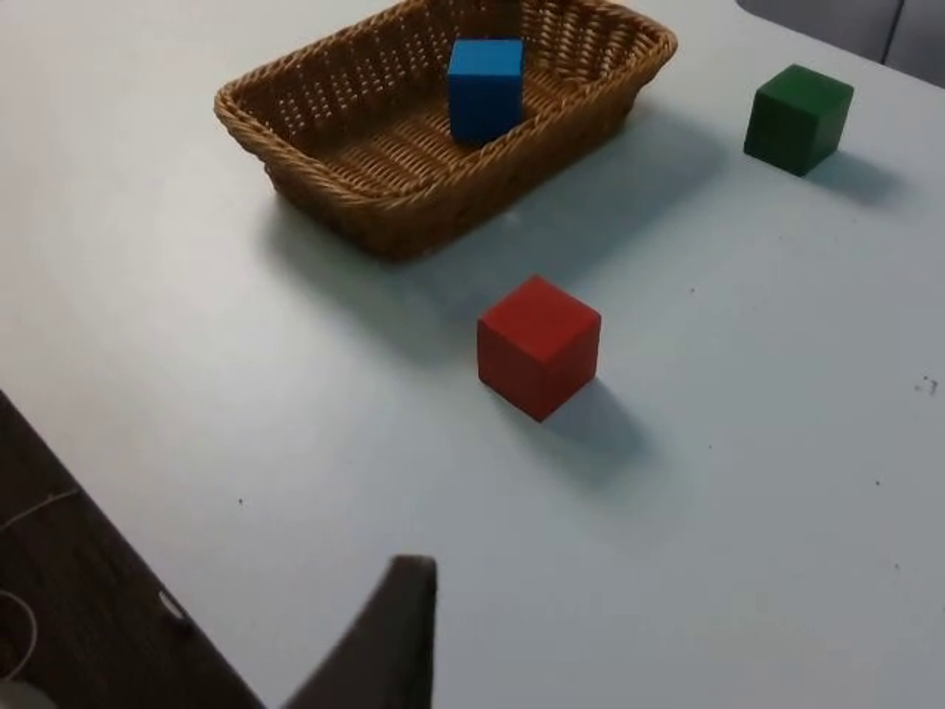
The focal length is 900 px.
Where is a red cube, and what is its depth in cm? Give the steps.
Pixel: (541, 344)
Edge pixels: (502, 395), (573, 297)
Span in the image = sqrt((573 - 502)^2 + (395 - 297)^2) = 121 px
Physical span: about 6.9 cm
Depth = focal length * physical span / span in the image = 900 * 6.9 / 121 = 51.3 cm
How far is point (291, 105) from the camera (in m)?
0.66
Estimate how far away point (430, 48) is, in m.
0.73
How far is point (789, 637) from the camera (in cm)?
42.3
